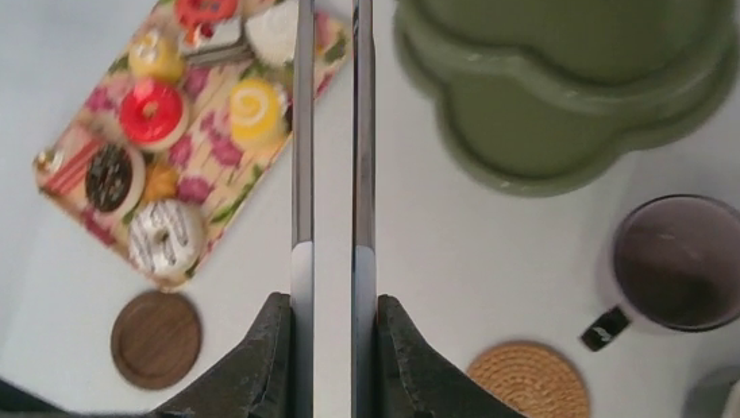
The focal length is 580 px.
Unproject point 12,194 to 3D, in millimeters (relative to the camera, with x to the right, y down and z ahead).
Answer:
(-372, -15, 588)

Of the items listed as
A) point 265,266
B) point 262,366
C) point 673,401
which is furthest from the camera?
point 265,266

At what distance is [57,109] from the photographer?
0.60m

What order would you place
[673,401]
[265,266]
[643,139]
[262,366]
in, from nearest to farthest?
[262,366] → [673,401] → [643,139] → [265,266]

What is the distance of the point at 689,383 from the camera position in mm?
429

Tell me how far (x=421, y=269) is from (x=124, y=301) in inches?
10.99

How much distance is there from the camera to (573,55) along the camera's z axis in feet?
1.21

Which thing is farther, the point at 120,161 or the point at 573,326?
the point at 120,161

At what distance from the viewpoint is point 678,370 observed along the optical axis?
43.3 centimetres

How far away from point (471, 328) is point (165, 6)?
1.455ft

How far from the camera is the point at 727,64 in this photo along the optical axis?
473 millimetres

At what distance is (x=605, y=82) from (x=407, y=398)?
332 millimetres

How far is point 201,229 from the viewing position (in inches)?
20.63

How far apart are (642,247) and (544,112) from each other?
0.14 m

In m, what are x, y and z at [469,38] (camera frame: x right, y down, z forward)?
(0.064, -0.111, 0.388)

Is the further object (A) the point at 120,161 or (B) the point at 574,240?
(A) the point at 120,161

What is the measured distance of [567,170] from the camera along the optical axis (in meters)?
0.48

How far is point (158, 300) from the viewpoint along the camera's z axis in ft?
1.71

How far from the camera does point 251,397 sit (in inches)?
3.19

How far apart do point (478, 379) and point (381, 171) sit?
0.636 feet

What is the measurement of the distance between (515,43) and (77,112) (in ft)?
1.49

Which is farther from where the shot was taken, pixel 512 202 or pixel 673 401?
pixel 512 202

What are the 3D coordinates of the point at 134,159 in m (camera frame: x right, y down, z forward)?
(-0.215, -0.045, 0.525)
